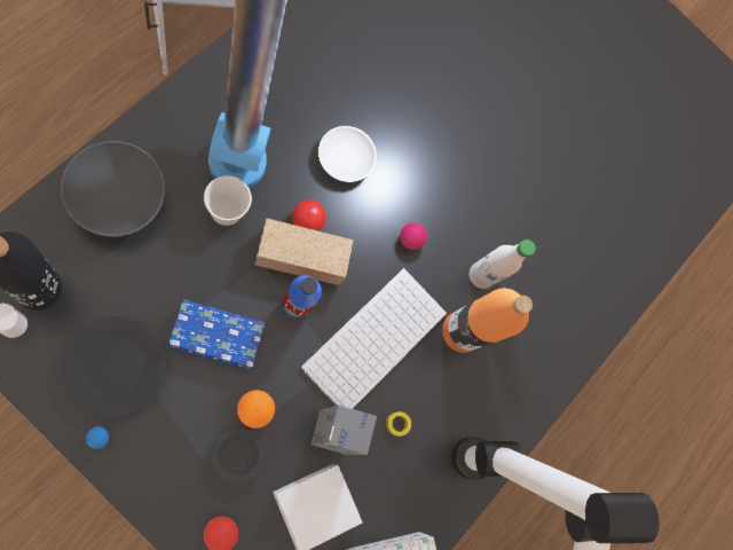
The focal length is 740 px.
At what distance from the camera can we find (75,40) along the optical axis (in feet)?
8.109

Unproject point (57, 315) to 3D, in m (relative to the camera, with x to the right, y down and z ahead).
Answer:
(-0.591, 0.078, 1.403)

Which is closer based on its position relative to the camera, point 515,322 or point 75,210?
point 515,322

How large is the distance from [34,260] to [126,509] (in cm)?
49.3

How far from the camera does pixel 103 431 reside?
134.5cm

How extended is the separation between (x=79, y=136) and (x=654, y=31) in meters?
1.743

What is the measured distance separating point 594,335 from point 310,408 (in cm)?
64.5

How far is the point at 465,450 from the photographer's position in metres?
1.482

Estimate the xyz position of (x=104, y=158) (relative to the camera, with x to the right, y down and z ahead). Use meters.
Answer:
(-0.523, -0.232, 1.466)

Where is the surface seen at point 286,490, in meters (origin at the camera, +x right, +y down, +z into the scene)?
(-0.146, 0.396, 1.358)

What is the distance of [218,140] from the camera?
139.4cm

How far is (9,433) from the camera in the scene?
2158 millimetres

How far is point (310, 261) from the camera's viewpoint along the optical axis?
145.9 cm

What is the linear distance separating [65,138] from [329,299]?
134.6cm

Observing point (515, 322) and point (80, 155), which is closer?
point (515, 322)

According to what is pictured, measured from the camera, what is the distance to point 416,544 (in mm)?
1362

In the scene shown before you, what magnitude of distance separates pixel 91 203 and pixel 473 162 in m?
0.822

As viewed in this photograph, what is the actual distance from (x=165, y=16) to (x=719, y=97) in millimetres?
1780

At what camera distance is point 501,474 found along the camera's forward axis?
4.389ft

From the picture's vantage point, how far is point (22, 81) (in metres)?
2.401
